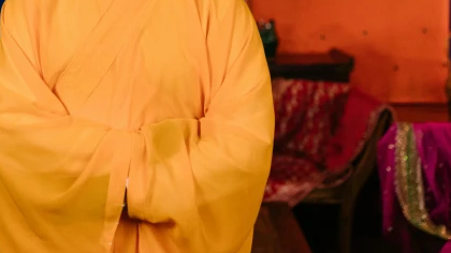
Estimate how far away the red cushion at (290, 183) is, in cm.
407.4
